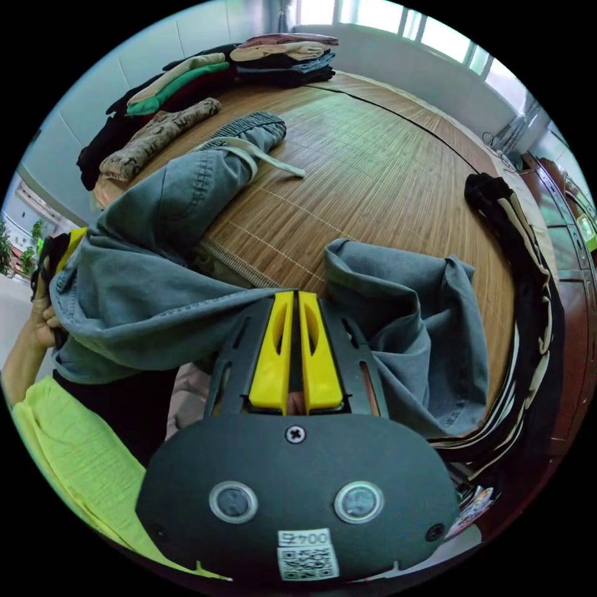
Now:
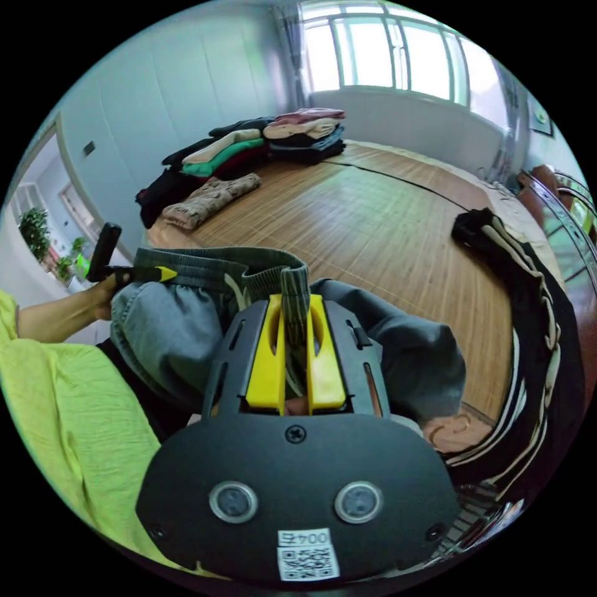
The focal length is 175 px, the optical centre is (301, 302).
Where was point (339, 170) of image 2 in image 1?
[326, 95]
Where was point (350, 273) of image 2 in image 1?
[350, 232]
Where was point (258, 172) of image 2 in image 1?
[217, 97]
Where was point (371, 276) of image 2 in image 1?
[381, 238]
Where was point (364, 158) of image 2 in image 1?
[357, 88]
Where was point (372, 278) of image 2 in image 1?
[383, 241]
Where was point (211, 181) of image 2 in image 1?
[157, 116]
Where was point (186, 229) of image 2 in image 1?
[122, 182]
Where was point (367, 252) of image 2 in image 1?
[372, 201]
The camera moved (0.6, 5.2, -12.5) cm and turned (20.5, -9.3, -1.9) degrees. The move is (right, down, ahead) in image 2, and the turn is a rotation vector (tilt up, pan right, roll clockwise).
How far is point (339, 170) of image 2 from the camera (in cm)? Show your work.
Same point in image 1: (326, 95)
Lens distortion: too large to triangulate
Estimated depth ≈ 70.3 cm
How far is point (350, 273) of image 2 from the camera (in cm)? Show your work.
Same point in image 1: (350, 232)
Lens distortion: small
Corrected for the turn = (350, 232) rotated by (-20.5, 9.3, 1.9) degrees = (379, 298)
Disparity in x = 379 − 350 = 29 px
Pixels from centre = 379 − 301 = 78 px
Depth = (focal length × move right − pixels from centre × move ahead) ÷ disparity = (175 × 0.6 − 78 × (-12.5)) ÷ 29 = (105 − (-975)) ÷ 29 = 1080 ÷ 29 = 37.2 cm
